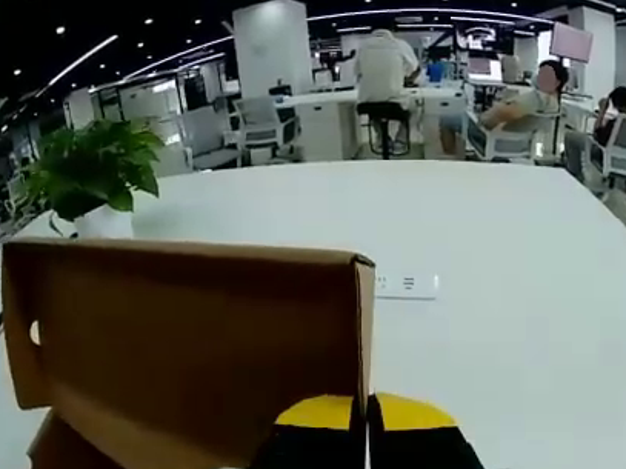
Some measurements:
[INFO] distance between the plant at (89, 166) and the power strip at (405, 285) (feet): 2.1
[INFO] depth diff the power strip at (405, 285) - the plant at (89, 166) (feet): -0.4
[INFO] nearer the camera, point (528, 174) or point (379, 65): point (528, 174)
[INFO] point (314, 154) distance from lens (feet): 10.2
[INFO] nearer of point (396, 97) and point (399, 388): point (399, 388)
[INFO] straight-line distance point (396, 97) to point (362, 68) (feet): 1.1
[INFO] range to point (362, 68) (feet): 7.3
